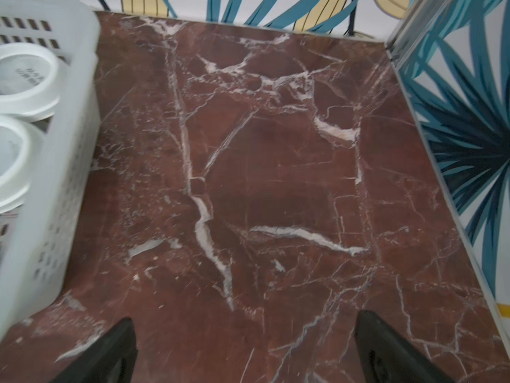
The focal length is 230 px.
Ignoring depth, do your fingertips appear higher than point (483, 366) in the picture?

Yep.

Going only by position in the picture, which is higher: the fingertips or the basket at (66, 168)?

The basket at (66, 168).

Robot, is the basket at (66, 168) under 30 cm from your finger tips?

Yep.

